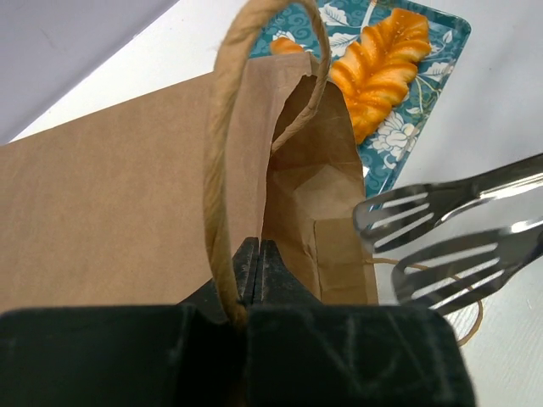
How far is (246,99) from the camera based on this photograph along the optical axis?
18.6cm

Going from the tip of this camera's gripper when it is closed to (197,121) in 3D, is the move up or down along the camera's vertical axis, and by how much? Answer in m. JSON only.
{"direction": "up", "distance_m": 0.073}

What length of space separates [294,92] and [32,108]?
0.45m

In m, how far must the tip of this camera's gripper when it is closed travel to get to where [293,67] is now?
0.09

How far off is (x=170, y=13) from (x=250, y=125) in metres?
0.45

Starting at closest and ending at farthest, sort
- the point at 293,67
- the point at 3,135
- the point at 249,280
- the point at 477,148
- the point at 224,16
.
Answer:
the point at 249,280 → the point at 293,67 → the point at 477,148 → the point at 3,135 → the point at 224,16

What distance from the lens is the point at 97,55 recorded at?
0.48m

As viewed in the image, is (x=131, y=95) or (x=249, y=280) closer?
(x=249, y=280)

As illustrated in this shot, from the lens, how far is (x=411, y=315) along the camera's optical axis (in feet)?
0.11

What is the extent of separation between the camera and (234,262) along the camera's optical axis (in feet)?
0.37

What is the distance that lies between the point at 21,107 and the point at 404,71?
49.4 centimetres

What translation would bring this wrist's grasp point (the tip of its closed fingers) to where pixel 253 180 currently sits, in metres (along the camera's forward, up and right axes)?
(0.018, 0.030, -0.005)

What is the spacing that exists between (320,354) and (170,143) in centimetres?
21.2

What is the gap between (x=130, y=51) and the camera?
1.610 ft

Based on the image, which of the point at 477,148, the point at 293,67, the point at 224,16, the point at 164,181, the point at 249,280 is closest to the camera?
the point at 249,280

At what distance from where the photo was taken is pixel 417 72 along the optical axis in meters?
0.44

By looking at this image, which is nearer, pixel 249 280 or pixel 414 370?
pixel 414 370

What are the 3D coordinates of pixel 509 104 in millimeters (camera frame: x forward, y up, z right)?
(414, 131, 297)

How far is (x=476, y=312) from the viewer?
322 millimetres

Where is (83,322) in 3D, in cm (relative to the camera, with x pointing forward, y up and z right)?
(3.4, -1.2, -2.0)

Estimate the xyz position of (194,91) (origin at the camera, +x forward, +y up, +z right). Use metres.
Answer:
(0.226, 0.080, -0.054)

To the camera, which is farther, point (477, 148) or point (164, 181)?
point (477, 148)

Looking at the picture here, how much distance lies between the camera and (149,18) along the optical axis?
1.674 ft

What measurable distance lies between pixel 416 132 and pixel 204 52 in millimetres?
313

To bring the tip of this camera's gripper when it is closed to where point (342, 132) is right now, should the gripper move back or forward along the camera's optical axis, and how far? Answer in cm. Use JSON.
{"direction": "forward", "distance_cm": 7.7}

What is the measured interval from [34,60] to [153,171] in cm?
33.8

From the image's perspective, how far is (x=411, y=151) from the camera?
39.4cm
